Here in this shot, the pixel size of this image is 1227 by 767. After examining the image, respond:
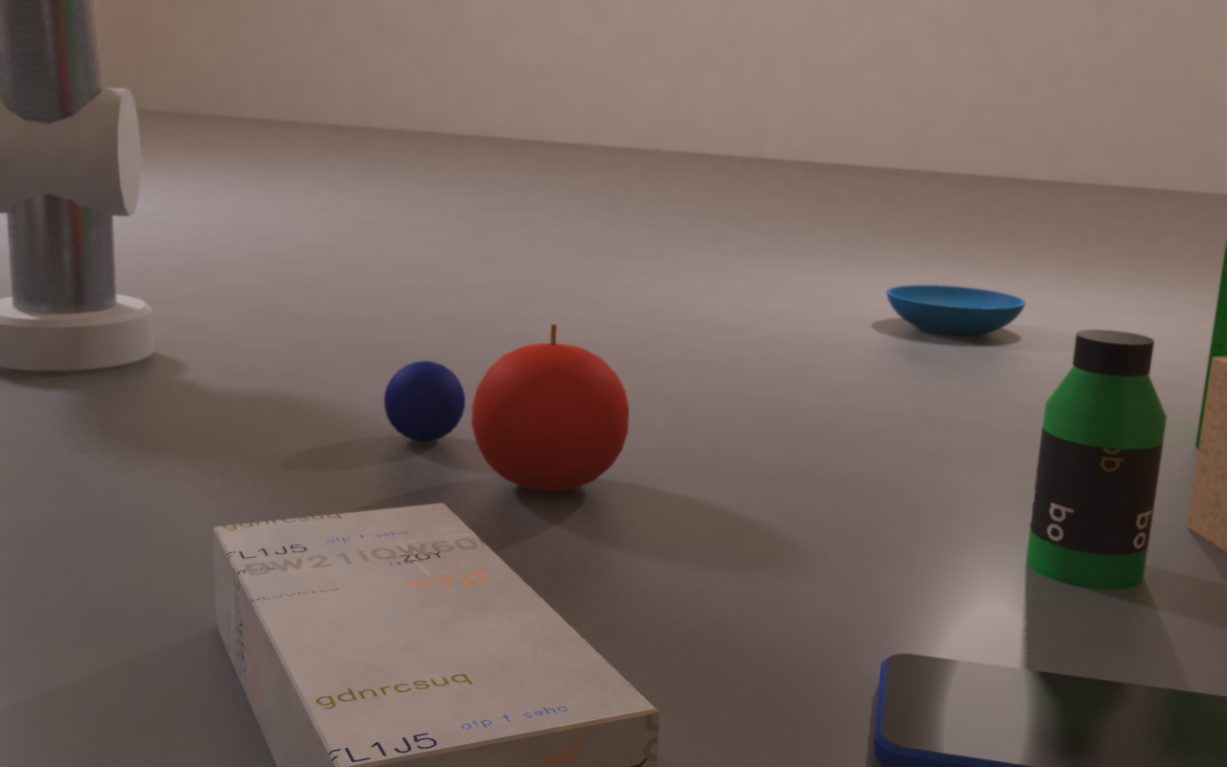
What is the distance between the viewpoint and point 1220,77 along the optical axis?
8.853 feet

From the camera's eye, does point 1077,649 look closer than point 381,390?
Yes

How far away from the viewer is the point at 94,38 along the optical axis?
796 millimetres

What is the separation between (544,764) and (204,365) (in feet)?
1.935

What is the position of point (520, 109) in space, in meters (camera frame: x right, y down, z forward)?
(-0.251, -0.742, 3.588)

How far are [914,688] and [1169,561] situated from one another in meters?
0.210

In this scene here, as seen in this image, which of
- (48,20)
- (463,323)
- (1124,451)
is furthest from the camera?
(463,323)

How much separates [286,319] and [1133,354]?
0.671 metres

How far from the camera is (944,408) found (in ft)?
2.718

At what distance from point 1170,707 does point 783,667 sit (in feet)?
0.407

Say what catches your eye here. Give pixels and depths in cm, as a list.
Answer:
- bowl (952, 315): 103.9 cm
- ball (424, 401): 68.4 cm

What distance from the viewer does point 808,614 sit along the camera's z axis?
1.650ft

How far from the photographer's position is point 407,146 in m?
3.100

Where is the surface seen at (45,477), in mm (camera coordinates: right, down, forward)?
(-267, 44, 621)

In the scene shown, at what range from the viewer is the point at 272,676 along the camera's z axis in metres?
0.375

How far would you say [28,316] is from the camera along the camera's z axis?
810mm

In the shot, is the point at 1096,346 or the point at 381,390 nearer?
the point at 1096,346

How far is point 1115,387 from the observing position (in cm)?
52.9
